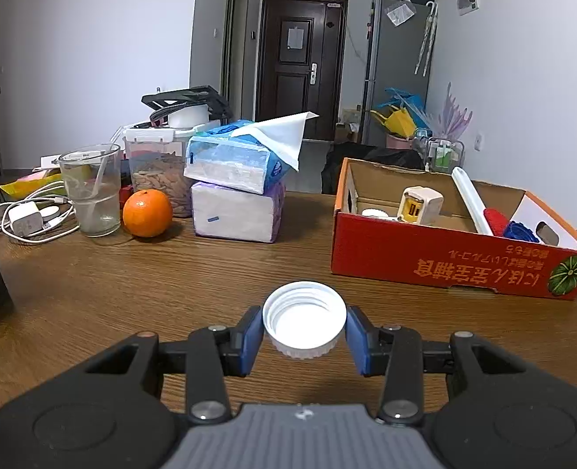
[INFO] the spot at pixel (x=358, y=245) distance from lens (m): 0.32
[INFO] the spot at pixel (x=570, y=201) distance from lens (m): 0.82
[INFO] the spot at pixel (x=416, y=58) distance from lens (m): 2.45
